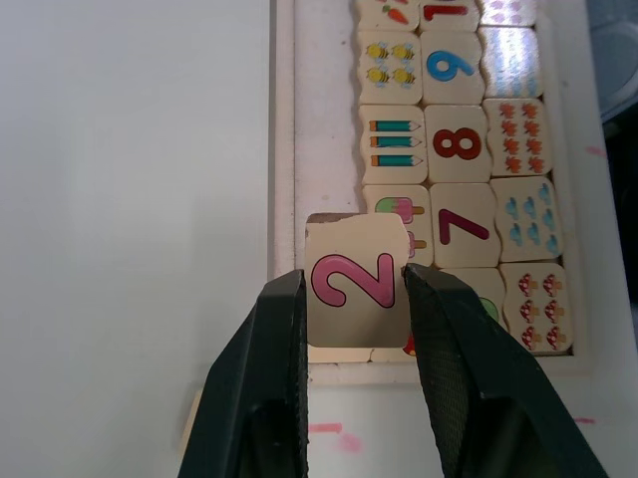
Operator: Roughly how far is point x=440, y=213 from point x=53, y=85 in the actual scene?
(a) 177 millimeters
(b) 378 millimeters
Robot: a
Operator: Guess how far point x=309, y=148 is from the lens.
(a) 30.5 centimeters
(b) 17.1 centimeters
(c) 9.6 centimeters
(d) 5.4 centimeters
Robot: b
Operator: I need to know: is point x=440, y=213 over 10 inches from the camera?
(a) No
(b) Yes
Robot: a
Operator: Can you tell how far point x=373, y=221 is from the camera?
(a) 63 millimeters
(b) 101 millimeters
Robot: b
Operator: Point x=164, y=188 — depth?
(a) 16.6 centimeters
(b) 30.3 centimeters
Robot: a
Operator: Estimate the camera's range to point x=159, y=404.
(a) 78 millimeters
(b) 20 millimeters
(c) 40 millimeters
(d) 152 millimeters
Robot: d
